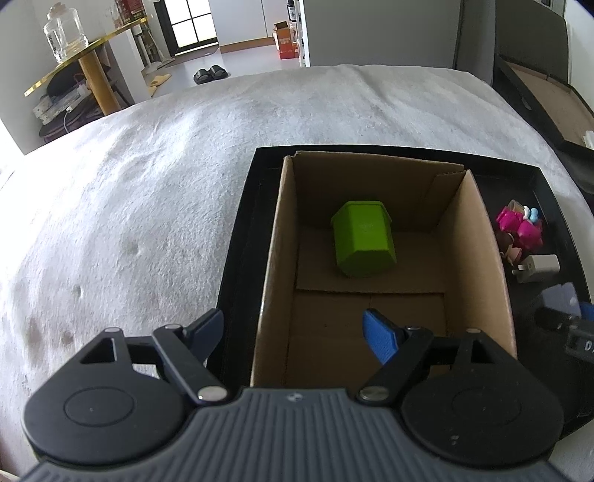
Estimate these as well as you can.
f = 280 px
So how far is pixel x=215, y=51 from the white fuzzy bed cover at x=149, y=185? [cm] 260.2 cm
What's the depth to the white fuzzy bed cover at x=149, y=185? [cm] 36.0 cm
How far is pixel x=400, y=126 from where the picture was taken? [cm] 38.3 cm
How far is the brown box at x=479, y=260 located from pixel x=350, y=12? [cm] 146.5 cm
